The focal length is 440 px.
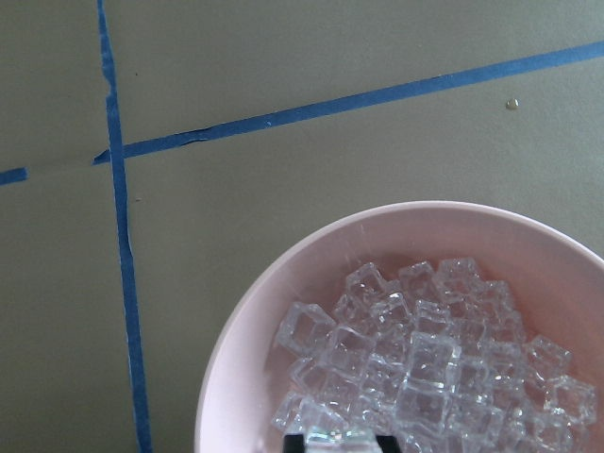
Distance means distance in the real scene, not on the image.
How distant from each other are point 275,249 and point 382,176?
0.088 m

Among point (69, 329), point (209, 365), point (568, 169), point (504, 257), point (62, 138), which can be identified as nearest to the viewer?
point (209, 365)

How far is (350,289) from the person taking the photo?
0.250m

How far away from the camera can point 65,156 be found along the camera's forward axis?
12.81 inches

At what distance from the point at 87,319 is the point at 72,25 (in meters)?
0.228

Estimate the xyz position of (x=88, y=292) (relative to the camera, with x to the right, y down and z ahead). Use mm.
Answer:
(-152, 47, 308)

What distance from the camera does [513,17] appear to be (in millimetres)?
300

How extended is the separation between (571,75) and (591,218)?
9.6 centimetres

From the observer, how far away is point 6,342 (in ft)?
1.016

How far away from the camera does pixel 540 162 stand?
0.284 metres

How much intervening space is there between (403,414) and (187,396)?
145 millimetres

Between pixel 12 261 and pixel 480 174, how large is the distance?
0.336 meters

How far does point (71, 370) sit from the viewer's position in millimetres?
301

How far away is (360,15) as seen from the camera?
1.029ft

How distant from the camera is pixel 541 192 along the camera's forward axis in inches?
11.06

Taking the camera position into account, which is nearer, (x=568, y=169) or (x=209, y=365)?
(x=209, y=365)

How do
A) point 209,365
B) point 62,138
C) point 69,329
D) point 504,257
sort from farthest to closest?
point 62,138 → point 69,329 → point 504,257 → point 209,365

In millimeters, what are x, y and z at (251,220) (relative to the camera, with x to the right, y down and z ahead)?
(-36, -3, 301)

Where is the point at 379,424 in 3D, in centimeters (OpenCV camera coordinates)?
(3.9, 10.2, 22.4)

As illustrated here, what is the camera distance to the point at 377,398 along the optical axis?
22.7 centimetres

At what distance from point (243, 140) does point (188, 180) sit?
4.9 cm

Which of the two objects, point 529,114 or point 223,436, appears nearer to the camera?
point 223,436

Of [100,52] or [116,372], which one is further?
[100,52]
